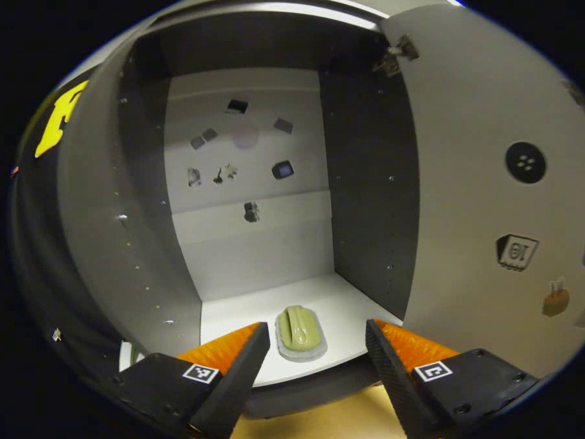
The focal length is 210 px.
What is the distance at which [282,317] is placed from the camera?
1.100ft

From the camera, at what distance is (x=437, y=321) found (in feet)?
0.65

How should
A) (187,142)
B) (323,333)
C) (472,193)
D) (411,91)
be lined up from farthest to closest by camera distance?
(187,142) → (323,333) → (411,91) → (472,193)

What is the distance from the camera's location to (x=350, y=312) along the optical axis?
35.6 cm

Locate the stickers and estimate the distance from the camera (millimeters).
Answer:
(232, 172), 418 millimeters

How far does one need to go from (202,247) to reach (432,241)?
1.390 ft

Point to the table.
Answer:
[323,431]

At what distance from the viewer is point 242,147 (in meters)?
0.41

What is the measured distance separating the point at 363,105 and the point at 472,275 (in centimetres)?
33.7

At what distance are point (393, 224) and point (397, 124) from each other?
0.17 metres

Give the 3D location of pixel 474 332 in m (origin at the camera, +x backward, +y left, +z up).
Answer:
(-0.138, -0.213, -0.155)

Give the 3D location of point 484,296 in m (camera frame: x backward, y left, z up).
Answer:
(-0.137, -0.204, -0.094)

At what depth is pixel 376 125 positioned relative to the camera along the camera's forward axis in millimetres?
282

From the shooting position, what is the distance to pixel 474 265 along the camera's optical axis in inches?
6.03

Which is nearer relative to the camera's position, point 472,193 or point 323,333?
point 472,193

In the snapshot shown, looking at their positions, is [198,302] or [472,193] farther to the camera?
[198,302]

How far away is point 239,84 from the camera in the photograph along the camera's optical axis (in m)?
0.37

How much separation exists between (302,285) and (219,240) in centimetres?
23.4

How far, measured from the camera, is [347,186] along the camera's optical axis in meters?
0.41
